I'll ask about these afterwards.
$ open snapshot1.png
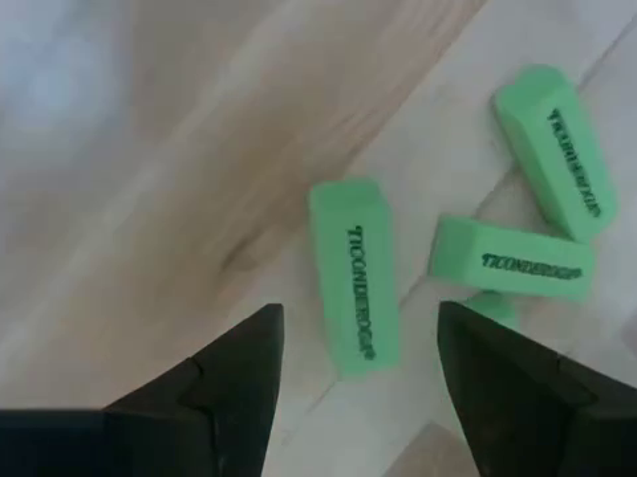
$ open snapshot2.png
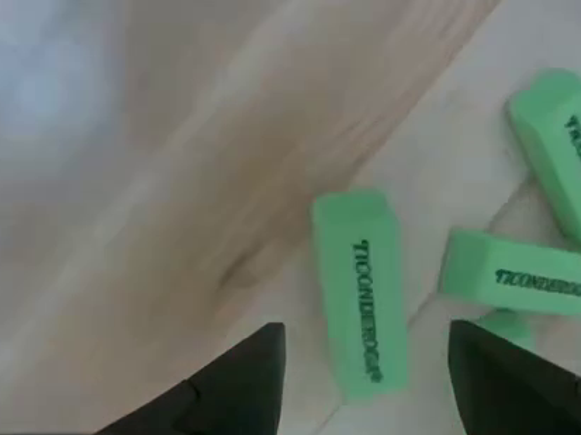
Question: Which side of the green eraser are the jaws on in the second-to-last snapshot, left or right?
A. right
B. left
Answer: B. left

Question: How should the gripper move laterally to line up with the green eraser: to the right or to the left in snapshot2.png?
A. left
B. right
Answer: B. right

